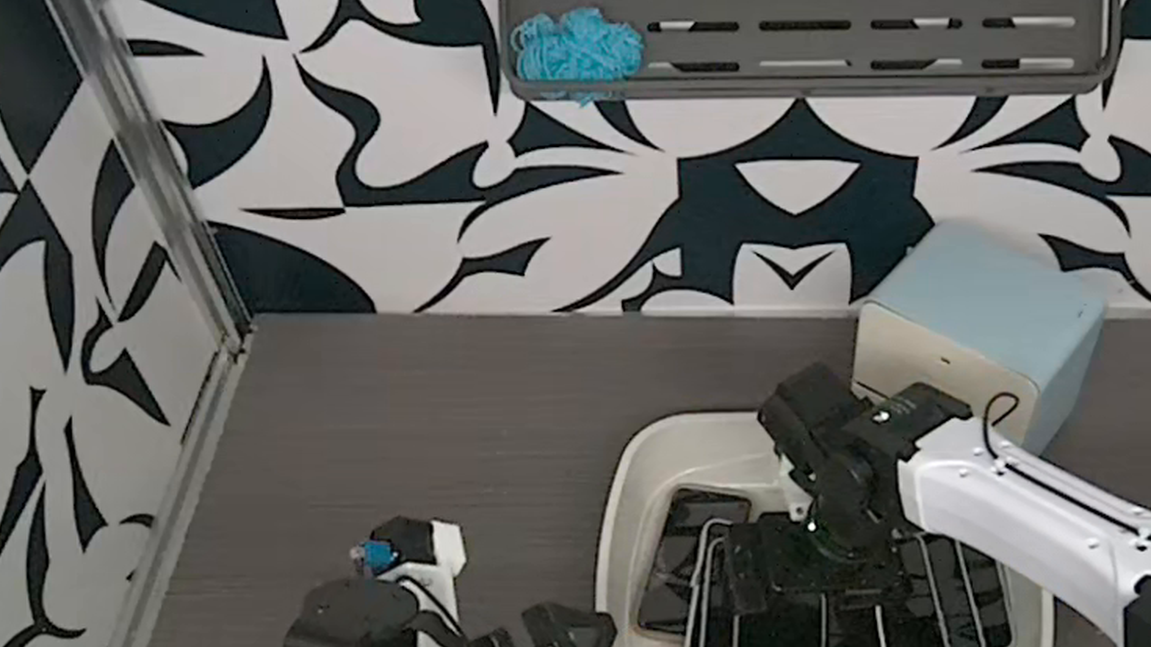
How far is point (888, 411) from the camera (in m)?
0.734
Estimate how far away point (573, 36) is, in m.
0.922
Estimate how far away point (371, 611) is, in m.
0.584
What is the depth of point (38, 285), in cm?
95.3
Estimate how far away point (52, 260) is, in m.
0.965
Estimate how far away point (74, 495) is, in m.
1.000
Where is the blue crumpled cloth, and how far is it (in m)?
(581, 54), 0.922 m
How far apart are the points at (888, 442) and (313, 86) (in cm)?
66.2
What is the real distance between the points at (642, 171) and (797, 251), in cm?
18.1
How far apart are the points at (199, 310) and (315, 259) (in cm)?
13.3
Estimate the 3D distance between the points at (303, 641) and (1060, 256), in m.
0.897
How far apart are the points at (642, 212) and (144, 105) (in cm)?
45.3
